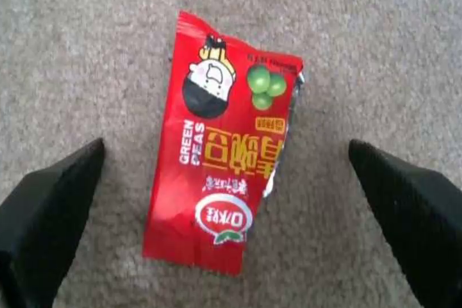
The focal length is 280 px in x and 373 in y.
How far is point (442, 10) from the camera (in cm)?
14.4
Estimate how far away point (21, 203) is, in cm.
7.7
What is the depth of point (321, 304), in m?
0.11
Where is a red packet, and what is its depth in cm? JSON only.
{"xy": [231, 89], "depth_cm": 10.8}
